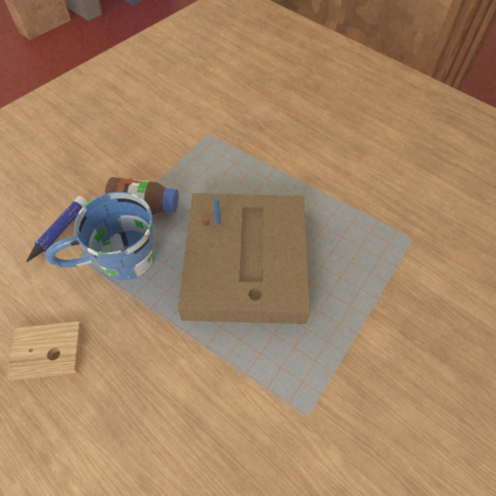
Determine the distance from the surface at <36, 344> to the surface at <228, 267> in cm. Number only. 22.5
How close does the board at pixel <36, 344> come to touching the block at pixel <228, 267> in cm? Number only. 11.3
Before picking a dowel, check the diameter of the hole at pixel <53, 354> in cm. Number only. 1.4
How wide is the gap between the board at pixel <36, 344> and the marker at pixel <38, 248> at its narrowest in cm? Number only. 8.8
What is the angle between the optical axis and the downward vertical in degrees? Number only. 33
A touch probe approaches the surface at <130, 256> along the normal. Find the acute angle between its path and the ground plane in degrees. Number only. 4
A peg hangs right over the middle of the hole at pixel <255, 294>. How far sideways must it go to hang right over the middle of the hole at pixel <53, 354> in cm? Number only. 22.6
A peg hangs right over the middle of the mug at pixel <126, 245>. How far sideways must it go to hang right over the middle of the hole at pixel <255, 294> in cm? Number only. 17.5
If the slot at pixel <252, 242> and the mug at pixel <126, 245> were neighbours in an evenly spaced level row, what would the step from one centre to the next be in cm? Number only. 15.7
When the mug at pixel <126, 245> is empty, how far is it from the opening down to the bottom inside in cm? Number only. 6.7
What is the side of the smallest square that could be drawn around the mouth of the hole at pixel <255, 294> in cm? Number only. 1.5
